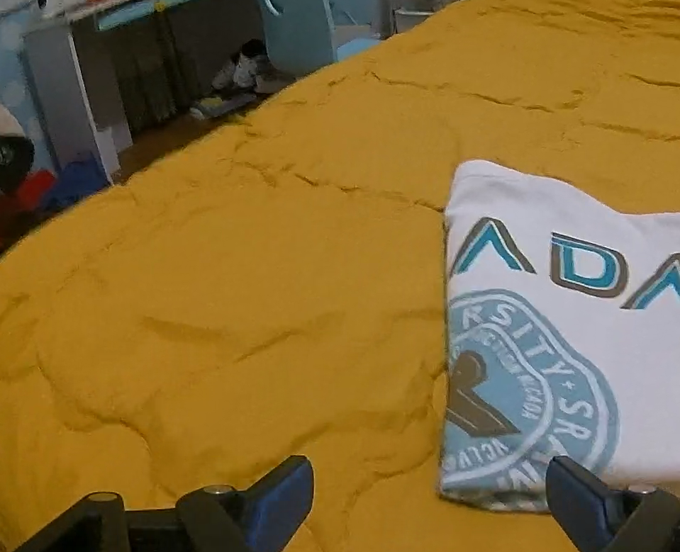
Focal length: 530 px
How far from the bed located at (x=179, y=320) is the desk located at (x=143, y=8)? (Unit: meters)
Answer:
That's roughly 2.111 meters.
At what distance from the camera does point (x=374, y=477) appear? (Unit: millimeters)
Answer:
Estimated at 251 millimeters.
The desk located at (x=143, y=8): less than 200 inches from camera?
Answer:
yes
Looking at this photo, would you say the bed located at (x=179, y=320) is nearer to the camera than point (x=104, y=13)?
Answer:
yes
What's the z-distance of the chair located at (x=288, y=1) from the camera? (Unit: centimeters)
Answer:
It's roughly 138.2 centimeters from the lens.
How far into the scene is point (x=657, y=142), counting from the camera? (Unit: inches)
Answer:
Looks like 24.4 inches.
